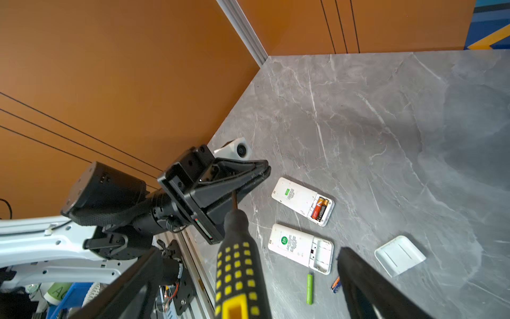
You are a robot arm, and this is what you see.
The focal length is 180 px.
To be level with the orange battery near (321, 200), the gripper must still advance 22.8 centimetres.
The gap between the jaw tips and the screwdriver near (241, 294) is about 3.2 centimetres.
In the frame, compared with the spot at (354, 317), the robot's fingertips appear higher.
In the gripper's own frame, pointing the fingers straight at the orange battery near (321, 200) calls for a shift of 15.4 centimetres to the right and 15.9 centimetres down.
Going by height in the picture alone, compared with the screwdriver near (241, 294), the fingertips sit higher.
